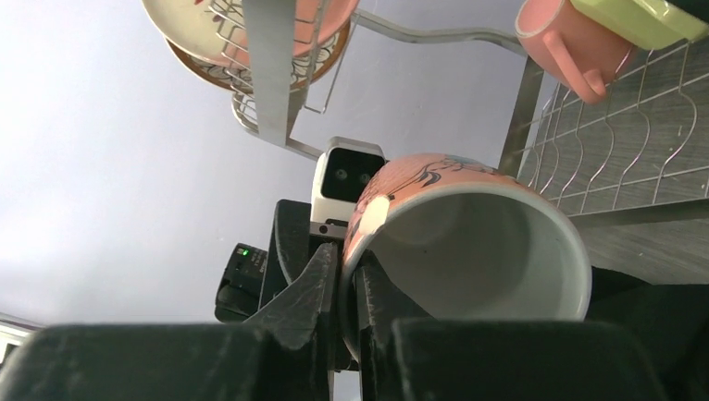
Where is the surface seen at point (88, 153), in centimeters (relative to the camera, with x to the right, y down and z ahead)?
(-43.2, -7.6, 64.7)

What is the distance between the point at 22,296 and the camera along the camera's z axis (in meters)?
0.678

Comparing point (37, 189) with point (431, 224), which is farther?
point (37, 189)

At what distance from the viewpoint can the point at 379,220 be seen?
0.115 m

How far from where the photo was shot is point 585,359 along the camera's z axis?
0.105 feet

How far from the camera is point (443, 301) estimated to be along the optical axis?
6.38 inches

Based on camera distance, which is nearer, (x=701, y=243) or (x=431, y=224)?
(x=431, y=224)

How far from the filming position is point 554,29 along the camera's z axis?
0.378 meters

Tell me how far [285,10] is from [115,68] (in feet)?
1.788

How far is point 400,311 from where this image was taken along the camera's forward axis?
0.086 meters

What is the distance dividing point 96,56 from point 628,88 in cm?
71.3

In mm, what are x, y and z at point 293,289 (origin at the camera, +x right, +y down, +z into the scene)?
(-15, 23, 101)

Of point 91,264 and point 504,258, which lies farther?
point 91,264

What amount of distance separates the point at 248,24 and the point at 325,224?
0.131m

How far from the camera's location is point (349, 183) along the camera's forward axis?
29.1 cm

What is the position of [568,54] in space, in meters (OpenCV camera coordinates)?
(0.206, -0.141, 0.385)

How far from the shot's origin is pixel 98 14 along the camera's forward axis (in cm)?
61.0

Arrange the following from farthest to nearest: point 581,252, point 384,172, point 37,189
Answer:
point 37,189 → point 384,172 → point 581,252

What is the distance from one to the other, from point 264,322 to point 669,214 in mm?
307

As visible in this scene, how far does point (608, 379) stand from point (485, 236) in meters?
0.134

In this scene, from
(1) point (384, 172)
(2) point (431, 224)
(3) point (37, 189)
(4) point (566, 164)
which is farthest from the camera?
(3) point (37, 189)

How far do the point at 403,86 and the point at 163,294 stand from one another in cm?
54.4

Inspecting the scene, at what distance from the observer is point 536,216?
131mm
